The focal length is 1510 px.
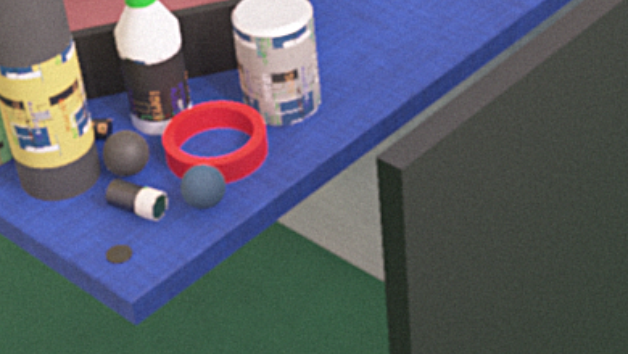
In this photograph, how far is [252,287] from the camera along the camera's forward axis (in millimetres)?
2345

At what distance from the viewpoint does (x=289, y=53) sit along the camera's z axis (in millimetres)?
1388

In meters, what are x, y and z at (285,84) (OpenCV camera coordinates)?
(-0.026, -0.086, 1.408)

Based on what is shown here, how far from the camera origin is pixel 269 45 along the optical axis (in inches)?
54.30

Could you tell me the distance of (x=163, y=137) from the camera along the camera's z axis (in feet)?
4.61

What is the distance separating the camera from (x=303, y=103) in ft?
4.69

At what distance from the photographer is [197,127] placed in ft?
4.73

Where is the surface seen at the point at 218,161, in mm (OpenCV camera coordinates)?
(-87, -14, 1370)

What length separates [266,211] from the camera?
136.3 centimetres

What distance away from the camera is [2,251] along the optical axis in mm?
2458

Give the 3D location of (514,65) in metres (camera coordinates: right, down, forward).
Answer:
(0.125, -0.070, 0.952)

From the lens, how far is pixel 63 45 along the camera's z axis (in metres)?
1.30
